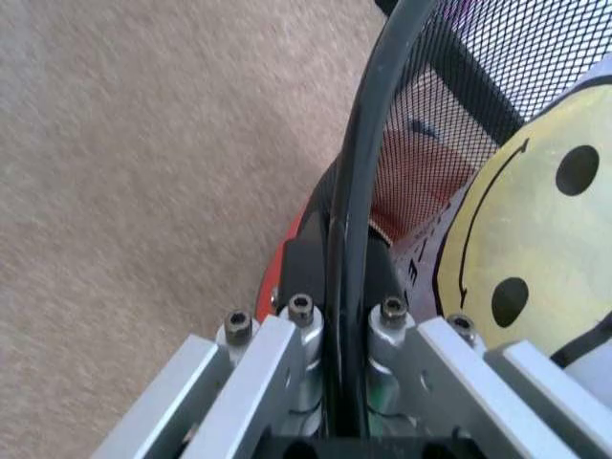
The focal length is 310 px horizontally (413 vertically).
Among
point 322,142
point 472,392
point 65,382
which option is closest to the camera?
point 472,392

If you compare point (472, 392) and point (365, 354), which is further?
point (365, 354)

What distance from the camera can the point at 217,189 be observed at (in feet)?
1.103

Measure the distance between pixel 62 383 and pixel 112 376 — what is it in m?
0.038

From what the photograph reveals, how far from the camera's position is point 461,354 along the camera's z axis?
0.231ft

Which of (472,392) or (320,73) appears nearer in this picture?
(472,392)

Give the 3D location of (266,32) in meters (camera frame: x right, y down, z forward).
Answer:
(-0.044, -0.182, 0.369)

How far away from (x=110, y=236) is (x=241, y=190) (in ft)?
0.433

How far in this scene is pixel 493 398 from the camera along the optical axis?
0.060 metres

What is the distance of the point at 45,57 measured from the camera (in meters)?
0.289

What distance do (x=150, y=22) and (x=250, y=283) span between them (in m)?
0.233

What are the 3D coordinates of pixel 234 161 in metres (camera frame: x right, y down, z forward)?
(-0.077, -0.061, 0.345)

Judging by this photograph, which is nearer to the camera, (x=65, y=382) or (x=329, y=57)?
(x=65, y=382)

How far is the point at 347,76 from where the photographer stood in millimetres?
403

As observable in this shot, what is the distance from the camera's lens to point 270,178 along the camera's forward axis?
35.8 cm

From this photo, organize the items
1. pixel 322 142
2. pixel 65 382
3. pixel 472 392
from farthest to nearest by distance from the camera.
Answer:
pixel 322 142 > pixel 65 382 > pixel 472 392

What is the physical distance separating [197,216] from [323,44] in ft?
0.744

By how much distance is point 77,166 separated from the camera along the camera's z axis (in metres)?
0.291

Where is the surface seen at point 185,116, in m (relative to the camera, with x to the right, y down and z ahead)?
(-0.126, -0.095, 0.330)

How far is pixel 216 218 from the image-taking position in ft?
1.093

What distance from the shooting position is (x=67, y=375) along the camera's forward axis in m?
0.275

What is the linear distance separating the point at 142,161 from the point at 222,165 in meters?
0.079

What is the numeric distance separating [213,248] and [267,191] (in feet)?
0.250
